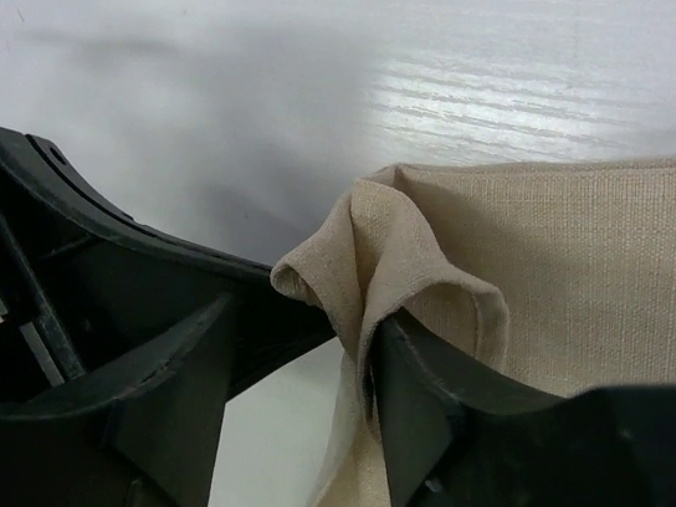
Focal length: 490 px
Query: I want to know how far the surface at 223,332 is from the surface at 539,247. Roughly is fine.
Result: About 97 mm
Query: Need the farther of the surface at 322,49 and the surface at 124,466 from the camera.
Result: The surface at 322,49
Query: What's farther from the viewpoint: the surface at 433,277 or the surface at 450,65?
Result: The surface at 450,65
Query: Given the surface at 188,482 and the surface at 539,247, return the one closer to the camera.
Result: The surface at 188,482
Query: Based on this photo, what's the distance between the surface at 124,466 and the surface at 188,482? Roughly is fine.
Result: About 35 mm
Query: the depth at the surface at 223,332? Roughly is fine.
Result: About 130 mm
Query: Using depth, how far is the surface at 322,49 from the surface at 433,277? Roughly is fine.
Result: About 111 mm
